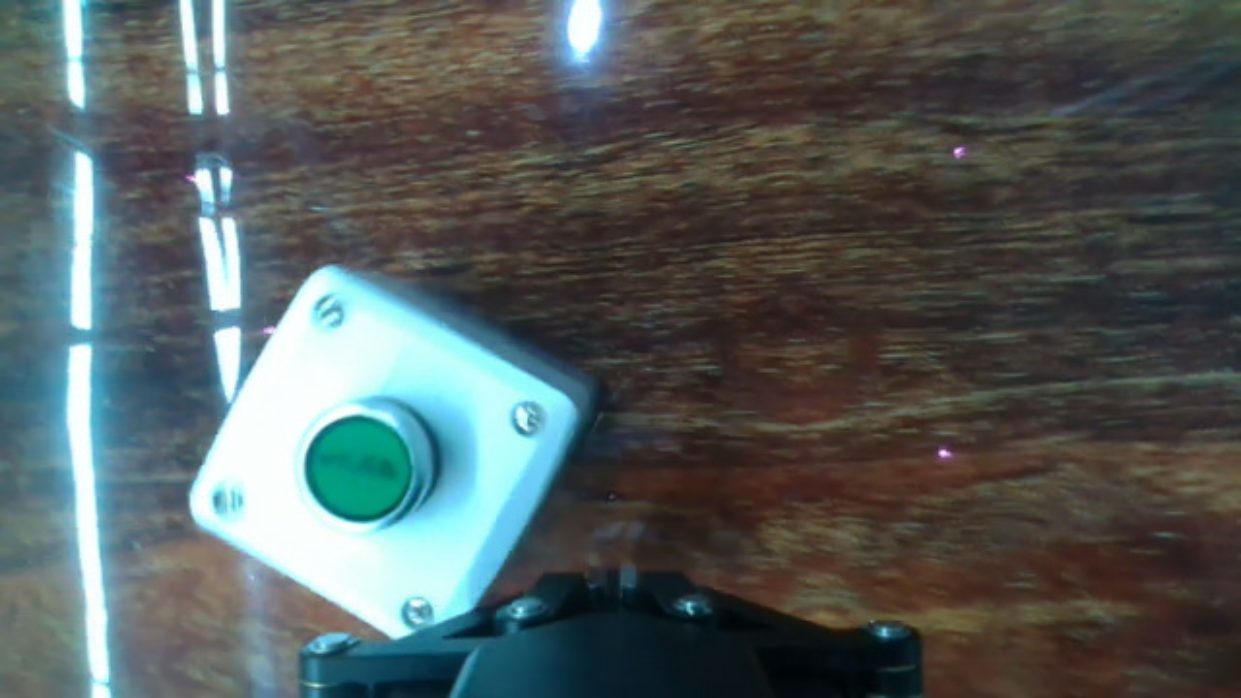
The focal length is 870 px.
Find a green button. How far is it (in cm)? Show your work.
Position in the image: (359, 468)
Edge pixels: (307, 470), (412, 470)
Size in pixels = 412 - 307 = 105 px
Actual size ≈ 2.3 cm
Distance from the camera = focal length · actual size / size in pixels = 870 · 2.3 / 105 = 19.1 cm
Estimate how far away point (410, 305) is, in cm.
20.9
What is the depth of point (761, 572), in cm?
27.5
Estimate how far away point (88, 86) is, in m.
0.284
